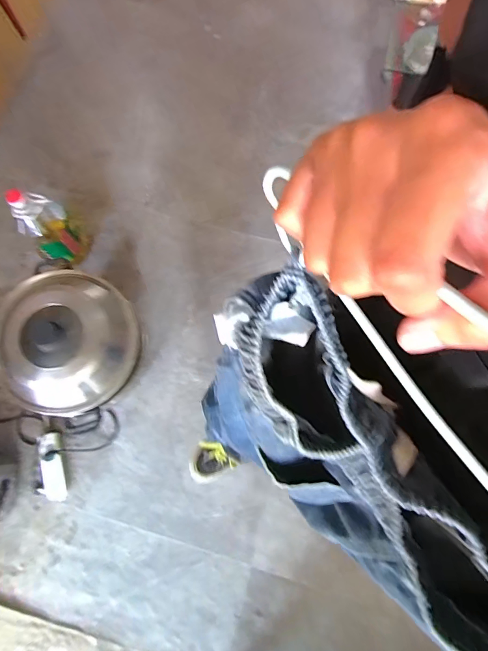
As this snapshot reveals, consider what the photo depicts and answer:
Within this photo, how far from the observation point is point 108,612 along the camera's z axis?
1.035m

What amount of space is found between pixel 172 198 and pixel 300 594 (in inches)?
53.80

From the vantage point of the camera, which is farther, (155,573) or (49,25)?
(49,25)

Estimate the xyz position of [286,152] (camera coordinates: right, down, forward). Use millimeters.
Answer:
(171, -692, 1530)

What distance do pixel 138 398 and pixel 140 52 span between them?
1549 millimetres

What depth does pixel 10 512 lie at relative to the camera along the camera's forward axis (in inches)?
43.50

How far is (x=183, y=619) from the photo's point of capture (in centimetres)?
104.1

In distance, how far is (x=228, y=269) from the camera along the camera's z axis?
54.39 inches

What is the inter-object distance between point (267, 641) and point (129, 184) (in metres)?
1.538

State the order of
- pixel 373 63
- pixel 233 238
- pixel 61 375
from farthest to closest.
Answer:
pixel 373 63 → pixel 233 238 → pixel 61 375

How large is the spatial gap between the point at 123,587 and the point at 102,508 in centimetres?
21.6

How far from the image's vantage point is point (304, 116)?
5.118 ft

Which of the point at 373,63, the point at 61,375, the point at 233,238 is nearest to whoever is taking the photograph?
the point at 61,375

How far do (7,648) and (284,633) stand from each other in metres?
0.743

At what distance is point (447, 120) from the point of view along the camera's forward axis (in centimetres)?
10.5

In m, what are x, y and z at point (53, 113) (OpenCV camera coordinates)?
(-0.772, -0.856, 1.544)

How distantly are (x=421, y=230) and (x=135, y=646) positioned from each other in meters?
1.307

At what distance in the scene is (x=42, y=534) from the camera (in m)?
1.107

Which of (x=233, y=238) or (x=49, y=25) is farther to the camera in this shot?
(x=49, y=25)

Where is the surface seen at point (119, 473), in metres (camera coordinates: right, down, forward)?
(-0.375, 0.446, 1.150)

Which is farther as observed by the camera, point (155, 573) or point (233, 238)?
point (233, 238)

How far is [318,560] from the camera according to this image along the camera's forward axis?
1.092 m

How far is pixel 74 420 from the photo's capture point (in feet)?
3.088
